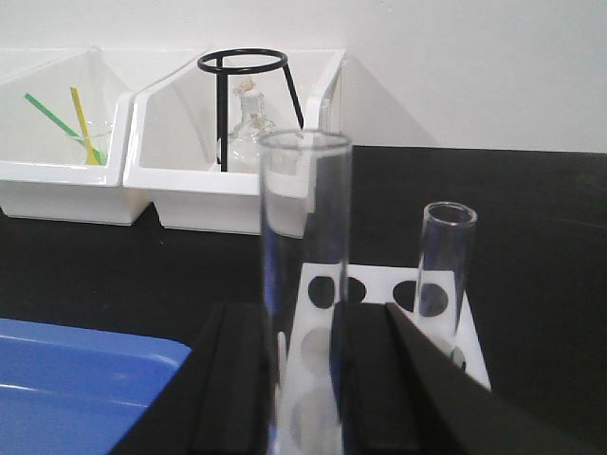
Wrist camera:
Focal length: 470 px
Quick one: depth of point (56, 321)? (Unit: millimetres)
322
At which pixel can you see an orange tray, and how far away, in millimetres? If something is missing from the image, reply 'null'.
null
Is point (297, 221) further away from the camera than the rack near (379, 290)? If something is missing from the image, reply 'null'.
no
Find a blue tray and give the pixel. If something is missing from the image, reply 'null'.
(85, 378)
